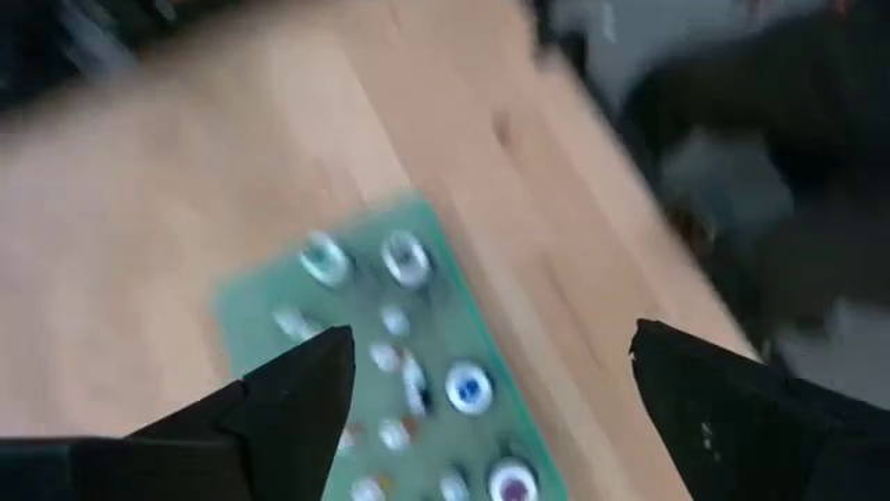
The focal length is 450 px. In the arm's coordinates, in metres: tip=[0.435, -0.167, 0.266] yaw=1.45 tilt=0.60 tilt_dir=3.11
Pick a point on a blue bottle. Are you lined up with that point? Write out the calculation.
Blue bottle: at (469, 387)
Where the gripper would land, going straight down: (483, 358)
Error right in the image ≈ -0.012 m
Error up in the image ≈ -0.023 m
Image right, in the arm's axes = (cos(yaw), sin(yaw)) = (cos(1.45), sin(1.45)) = (0.121, 0.993)
Image up, in the arm's axes = (-sin(yaw), cos(yaw)) = (-0.993, 0.121)
Move = error right × image right + error up × image up = -0.012 × (0.121, 0.993) + (-0.023) × (-0.993, 0.121) = (0.021, -0.015) m
Goal = tip + move = (0.435, -0.167) + (0.021, -0.015) = (0.456, -0.182) m
Distance to move = √(0.021² + (-0.015)²) = 0.026 m
Lined up (within 0.02 m)? 0.026 ≥ 0.02, so no
